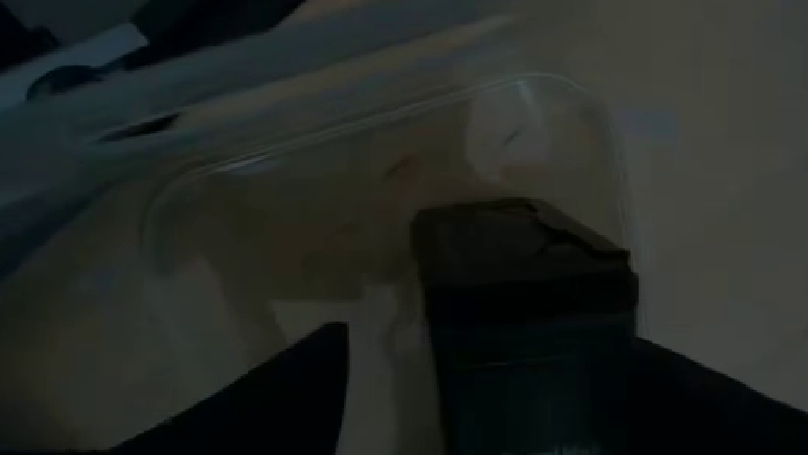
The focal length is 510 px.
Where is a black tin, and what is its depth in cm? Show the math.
Position in the image: (534, 349)
Endpoints: (436, 368), (625, 368)
Apparent size = 625 − 436 = 189 px
Physical size ≈ 3.0 cm
Distance from the camera = focal length × physical size ÷ apparent size = 510 × 3.0 ÷ 189 = 8.1 cm
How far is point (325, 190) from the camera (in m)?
0.125
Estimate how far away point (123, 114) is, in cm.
11.1
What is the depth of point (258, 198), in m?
0.125
